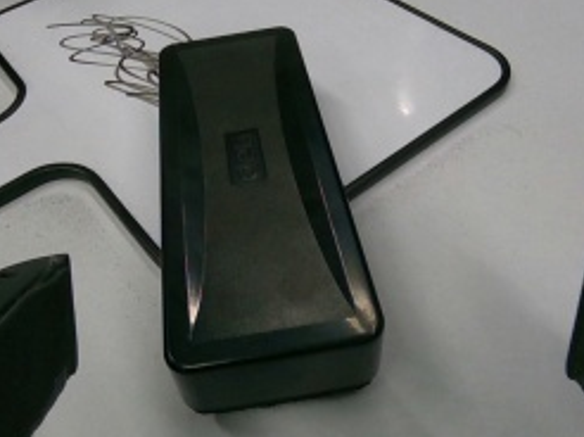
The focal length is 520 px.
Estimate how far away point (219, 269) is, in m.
0.125
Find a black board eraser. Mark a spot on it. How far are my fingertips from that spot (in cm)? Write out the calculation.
Where the fingertips would meet: at (308, 262), depth ~ 11.2 cm
Black board eraser: at (274, 317), depth ~ 11.7 cm
Forward = object depth - fingertip depth = 11.7 - 11.2 = 0.5 cm
Right of the fingertips ~ -0.7 cm
Down from the fingertips ~ 1.3 cm
Straight-line distance = sqrt(forward**2 + right**2 + down**2) = sqrt(0.5**2 + (-0.7)**2 + 1.3**2) = 1.6 cm
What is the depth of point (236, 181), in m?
0.141
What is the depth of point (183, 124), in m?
0.157
